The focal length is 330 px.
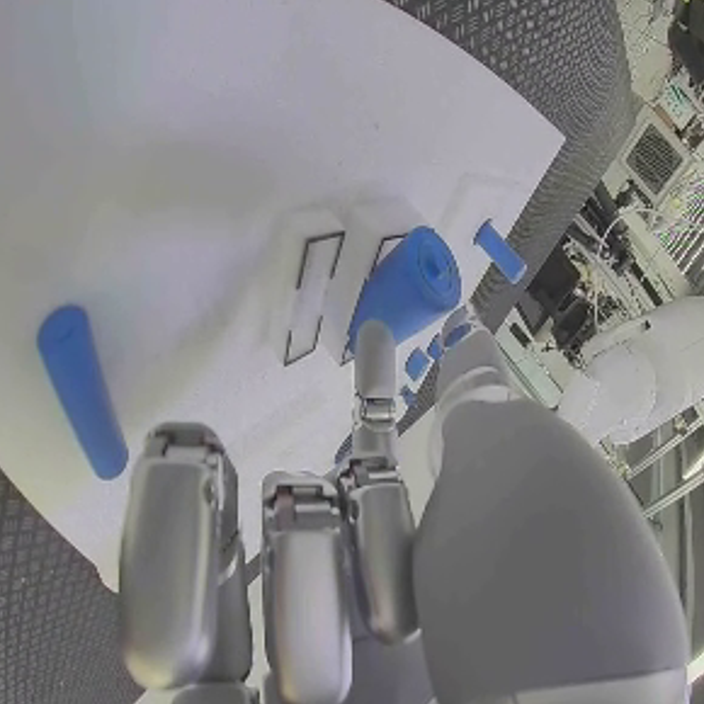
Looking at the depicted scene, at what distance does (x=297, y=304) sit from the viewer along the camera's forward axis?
0.13 m

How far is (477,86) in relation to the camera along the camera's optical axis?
0.454 ft

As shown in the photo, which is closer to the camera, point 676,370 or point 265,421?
point 265,421

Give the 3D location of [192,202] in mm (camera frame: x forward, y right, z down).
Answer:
(91, -47, -36)

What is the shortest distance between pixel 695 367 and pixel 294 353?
1.402 feet

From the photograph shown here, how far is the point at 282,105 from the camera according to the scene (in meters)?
0.09

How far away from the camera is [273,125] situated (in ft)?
0.31

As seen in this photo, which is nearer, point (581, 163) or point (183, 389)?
point (183, 389)

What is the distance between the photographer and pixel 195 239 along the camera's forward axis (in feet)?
0.32

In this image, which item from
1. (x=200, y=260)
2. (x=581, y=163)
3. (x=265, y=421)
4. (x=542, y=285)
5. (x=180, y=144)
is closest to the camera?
(x=180, y=144)

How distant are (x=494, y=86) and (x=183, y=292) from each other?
0.533 feet

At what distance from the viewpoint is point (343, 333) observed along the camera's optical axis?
170mm

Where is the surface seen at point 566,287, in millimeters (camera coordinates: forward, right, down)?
(1581, 1178, -343)

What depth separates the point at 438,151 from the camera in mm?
153

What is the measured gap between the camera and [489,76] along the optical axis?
13.8 cm

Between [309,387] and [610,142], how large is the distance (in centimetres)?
51.4

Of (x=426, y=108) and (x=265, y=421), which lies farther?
(x=265, y=421)

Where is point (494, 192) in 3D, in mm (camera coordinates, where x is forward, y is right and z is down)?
(222, 99, -99)

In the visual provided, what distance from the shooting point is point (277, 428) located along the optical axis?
8.37 inches

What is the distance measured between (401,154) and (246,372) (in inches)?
4.17

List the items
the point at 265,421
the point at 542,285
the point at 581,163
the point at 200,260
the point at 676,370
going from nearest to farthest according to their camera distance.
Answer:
the point at 200,260 < the point at 265,421 < the point at 676,370 < the point at 581,163 < the point at 542,285

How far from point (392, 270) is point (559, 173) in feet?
0.99

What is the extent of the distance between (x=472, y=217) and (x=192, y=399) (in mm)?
199
